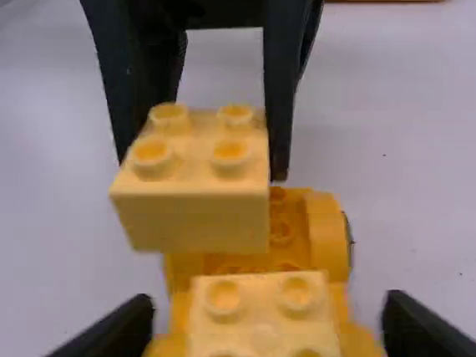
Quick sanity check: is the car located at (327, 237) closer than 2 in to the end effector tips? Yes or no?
Yes.
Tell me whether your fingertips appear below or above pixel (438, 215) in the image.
Below.
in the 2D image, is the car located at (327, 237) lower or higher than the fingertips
Higher.
